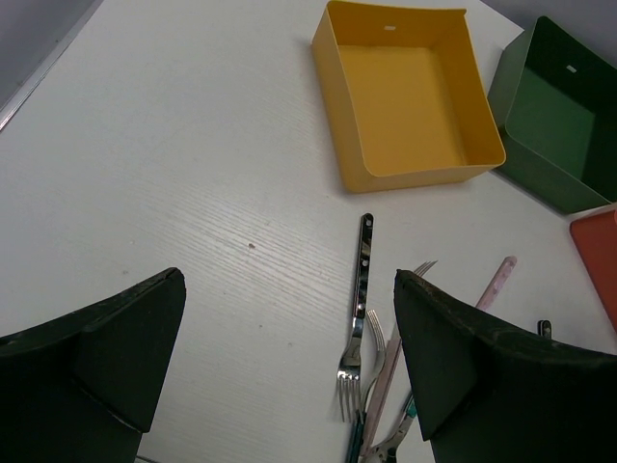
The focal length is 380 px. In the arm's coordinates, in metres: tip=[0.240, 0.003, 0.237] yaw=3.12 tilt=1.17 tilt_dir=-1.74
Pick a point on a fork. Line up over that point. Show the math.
Fork: at (359, 323)
Where the gripper would land: (222, 311)
Gap right in the image ≈ 0.137 m
Gap up in the image ≈ -0.010 m
Image right, in the arm's axes = (cos(yaw), sin(yaw)) = (cos(3.12), sin(3.12)) = (-1.000, 0.022)
Image up, in the arm's axes = (-sin(yaw), cos(yaw)) = (-0.022, -1.000)
Move = gap right · image right + gap up · image up = 0.137 · (-1.000, 0.022) + (-0.010) · (-0.022, -1.000) = (-0.137, 0.013) m
Goal = tip + move = (0.240, 0.003) + (-0.137, 0.013) = (0.103, 0.016) m
Distance to move = √((-0.137)² + 0.013²) = 0.138 m
Lined up before moving (within 0.02 m)? 0.138 ≥ 0.02, so no
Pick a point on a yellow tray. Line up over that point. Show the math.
Yellow tray: at (405, 96)
Where the gripper would land: (222, 311)
Gap right in the image ≈ 0.212 m
Gap up in the image ≈ 0.270 m
Image right, in the arm's axes = (cos(yaw), sin(yaw)) = (cos(3.12), sin(3.12)) = (-1.000, 0.022)
Image up, in the arm's axes = (-sin(yaw), cos(yaw)) = (-0.022, -1.000)
Move = gap right · image right + gap up · image up = 0.212 · (-1.000, 0.022) + 0.270 · (-0.022, -1.000) = (-0.218, -0.265) m
Goal = tip + move = (0.240, 0.003) + (-0.218, -0.265) = (0.022, -0.262) m
Distance to move = √((-0.218)² + (-0.265)²) = 0.343 m
Lined up before moving (within 0.02 m)? 0.343 ≥ 0.02, so no
